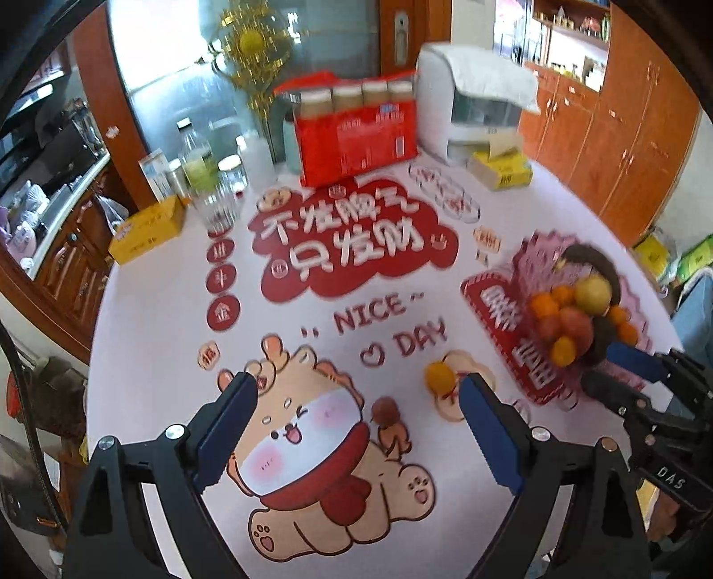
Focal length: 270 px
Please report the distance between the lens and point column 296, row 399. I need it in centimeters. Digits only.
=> 29.3
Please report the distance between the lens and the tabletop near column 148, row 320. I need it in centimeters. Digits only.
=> 35.8
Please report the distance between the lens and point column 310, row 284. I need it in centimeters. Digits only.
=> 38.3
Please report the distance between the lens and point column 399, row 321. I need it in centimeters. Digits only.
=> 34.5
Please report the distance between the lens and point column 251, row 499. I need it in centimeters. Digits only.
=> 22.6
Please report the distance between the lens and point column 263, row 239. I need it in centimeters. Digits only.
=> 44.2
